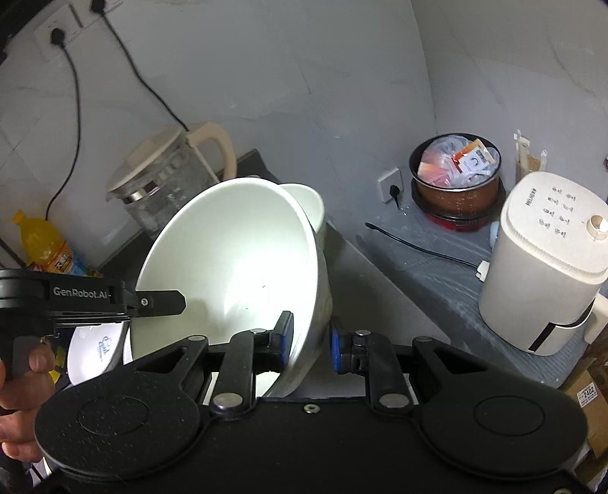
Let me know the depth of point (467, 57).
49.8 centimetres
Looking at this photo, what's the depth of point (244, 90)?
47.8 centimetres
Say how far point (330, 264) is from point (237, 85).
39.3 centimetres
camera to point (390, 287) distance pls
30.4 centimetres
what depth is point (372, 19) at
49.1 centimetres
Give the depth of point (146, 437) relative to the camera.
3.8 centimetres
